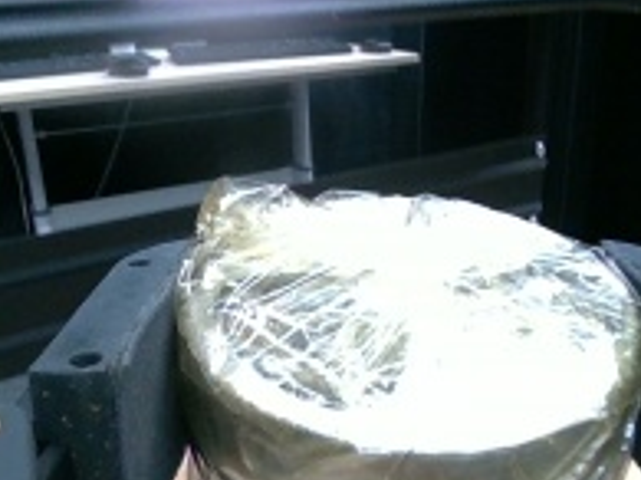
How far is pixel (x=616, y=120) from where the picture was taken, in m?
About 1.514m

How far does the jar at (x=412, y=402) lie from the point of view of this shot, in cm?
About 7.0cm

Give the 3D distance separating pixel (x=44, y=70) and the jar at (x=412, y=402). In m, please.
About 1.831m

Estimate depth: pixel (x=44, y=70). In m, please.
About 1.720m

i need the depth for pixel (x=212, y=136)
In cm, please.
About 213.1cm

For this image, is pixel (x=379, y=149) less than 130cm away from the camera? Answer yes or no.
No

